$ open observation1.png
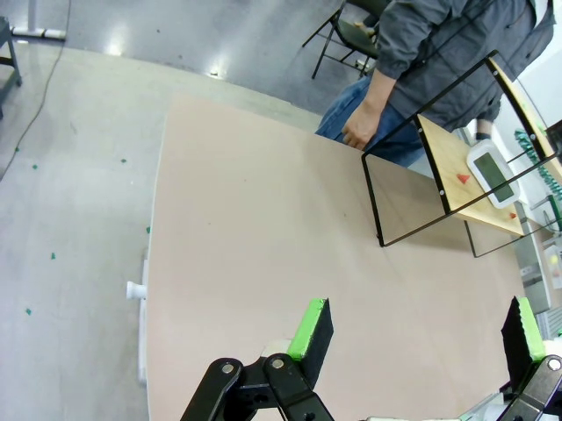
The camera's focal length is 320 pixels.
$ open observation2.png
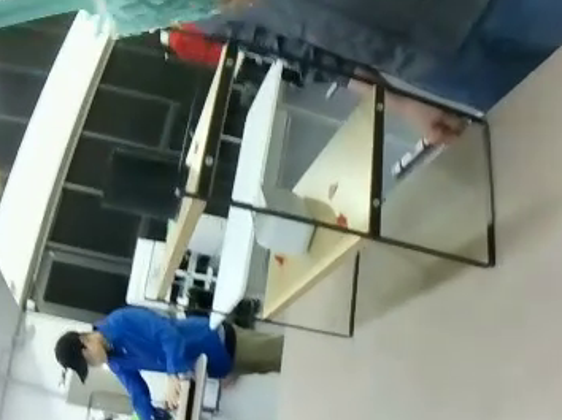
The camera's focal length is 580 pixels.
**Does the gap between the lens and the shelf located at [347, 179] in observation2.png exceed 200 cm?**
No.

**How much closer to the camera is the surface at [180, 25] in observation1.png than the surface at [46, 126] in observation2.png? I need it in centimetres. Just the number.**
478.5

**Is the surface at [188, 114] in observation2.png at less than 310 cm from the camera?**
No.

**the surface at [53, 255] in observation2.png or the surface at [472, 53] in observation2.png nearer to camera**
surface at [472, 53] in observation2.png

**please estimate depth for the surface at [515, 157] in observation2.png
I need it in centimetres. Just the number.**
62.8

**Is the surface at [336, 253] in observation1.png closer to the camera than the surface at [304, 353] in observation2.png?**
Yes.

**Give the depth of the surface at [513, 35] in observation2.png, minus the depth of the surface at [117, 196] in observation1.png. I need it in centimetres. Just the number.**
-33.6

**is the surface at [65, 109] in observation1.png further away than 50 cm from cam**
Yes.

